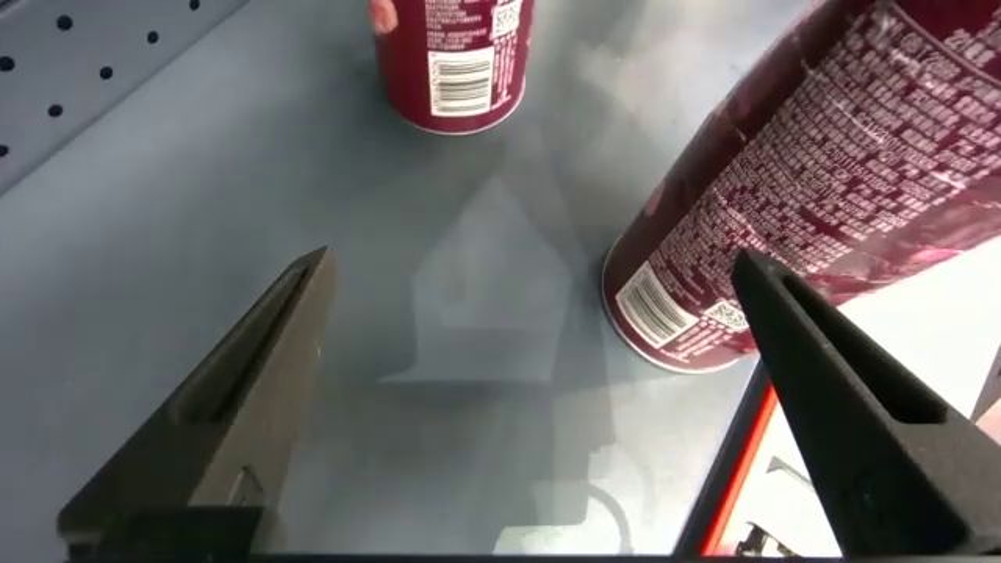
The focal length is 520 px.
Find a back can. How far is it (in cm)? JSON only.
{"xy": [454, 63], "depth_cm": 19.8}
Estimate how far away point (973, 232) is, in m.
0.097
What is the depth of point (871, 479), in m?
0.079
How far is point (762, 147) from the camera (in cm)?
11.2
